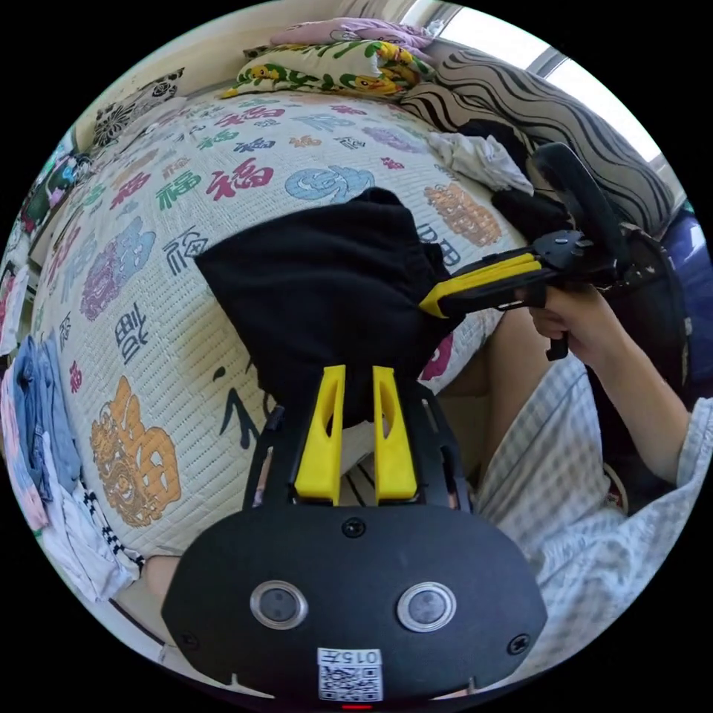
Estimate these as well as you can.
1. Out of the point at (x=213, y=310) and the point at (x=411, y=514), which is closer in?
point at (x=411, y=514)
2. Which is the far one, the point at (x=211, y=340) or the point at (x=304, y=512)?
point at (x=211, y=340)
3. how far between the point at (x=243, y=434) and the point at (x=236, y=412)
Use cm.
1.6
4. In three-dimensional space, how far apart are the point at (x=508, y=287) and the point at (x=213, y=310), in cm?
19.9
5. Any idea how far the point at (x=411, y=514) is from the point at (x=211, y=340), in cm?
15.6
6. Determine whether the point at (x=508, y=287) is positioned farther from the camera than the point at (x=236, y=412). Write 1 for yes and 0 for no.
0
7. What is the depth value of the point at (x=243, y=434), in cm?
12.3
